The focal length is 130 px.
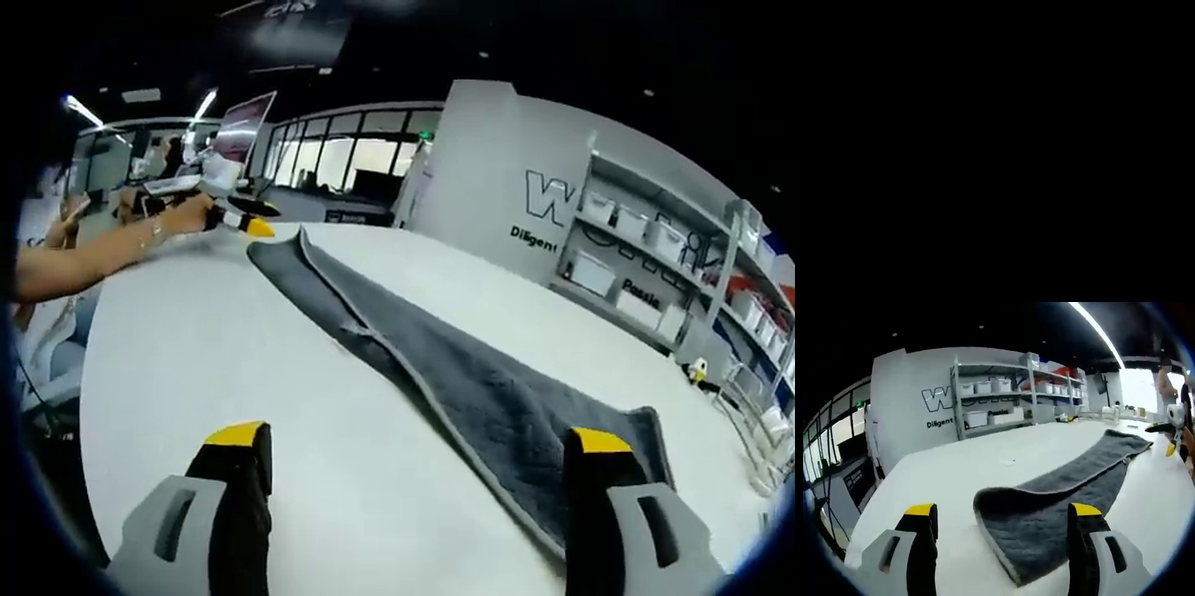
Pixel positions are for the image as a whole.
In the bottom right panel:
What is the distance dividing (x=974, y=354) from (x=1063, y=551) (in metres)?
3.22

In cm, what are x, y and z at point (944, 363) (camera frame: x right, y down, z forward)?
(-116.2, -172.5, 206.9)

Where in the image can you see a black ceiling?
(956, 327)

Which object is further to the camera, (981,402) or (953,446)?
(981,402)

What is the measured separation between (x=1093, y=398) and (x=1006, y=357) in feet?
13.48

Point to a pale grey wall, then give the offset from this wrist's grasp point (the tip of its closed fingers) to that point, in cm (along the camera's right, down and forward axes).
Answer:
(901, 406), offset (-183.6, -82.1, 164.5)

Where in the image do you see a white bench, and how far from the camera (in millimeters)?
(986,467), 381 millimeters

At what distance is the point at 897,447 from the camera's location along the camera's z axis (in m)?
1.83

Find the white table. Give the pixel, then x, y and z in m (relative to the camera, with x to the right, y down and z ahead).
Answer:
(962, 467), at (-0.127, 0.063, 0.409)

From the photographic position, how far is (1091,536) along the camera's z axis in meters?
0.06

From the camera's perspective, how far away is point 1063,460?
34.7 cm

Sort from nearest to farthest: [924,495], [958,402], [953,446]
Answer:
1. [924,495]
2. [953,446]
3. [958,402]

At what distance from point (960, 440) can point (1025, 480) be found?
238.4cm

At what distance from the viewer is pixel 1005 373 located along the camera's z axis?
8.660 ft

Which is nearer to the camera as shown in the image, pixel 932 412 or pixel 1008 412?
pixel 932 412

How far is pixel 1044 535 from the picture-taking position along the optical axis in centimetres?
11.9

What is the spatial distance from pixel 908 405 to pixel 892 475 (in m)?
2.14

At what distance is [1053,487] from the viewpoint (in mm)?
219

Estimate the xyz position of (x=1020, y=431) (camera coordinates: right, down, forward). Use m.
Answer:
(0.141, -0.124, 0.942)

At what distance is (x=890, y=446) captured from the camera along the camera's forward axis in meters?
1.72

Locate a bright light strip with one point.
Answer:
[1097, 329]

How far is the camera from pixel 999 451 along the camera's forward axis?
53.6 centimetres
